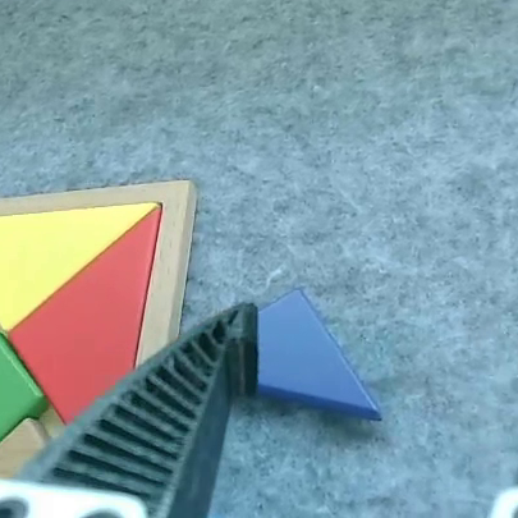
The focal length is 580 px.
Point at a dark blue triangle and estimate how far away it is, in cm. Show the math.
Location: (305, 357)
Endpoints: (266, 397), (341, 349)
Size in the image = √((341 − 266)² + (397 − 349)²) = 89 px
True size ≈ 2.6 cm
Distance from the camera = focal length × true size / size in the image = 580 × 2.6 / 89 = 16.9 cm
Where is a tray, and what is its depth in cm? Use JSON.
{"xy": [178, 237], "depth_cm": 20.6}
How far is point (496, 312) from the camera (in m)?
0.179
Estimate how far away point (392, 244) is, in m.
0.197
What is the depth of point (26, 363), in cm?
18.9
